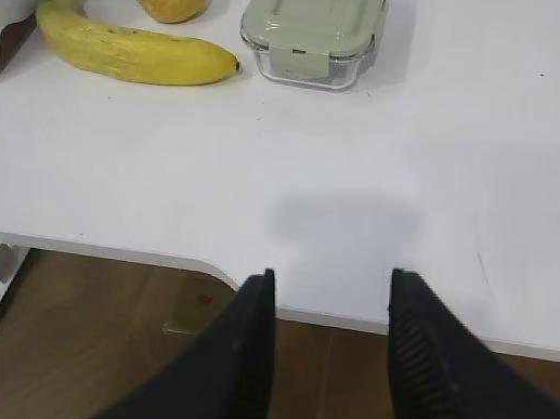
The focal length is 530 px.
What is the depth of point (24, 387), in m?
1.011
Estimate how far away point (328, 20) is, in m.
0.402
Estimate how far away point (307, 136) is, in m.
0.411
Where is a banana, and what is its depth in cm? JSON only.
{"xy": [132, 54], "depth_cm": 41.5}
